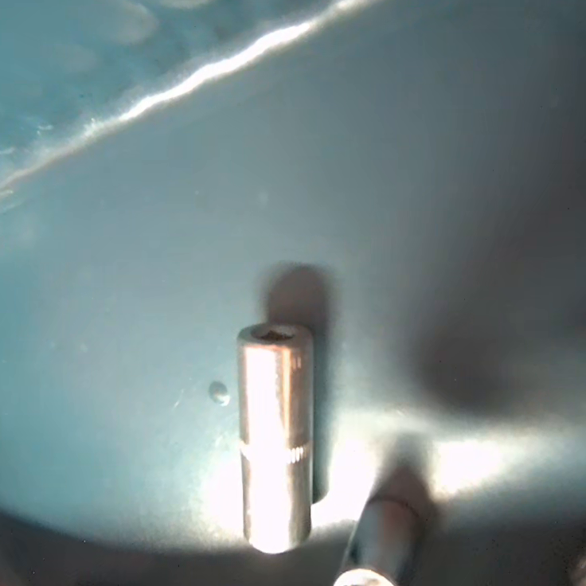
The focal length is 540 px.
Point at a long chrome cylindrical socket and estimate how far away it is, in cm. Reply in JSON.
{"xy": [275, 349], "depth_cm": 11.2}
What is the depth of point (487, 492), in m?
0.120
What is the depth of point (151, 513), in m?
0.156
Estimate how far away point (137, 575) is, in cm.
16.4
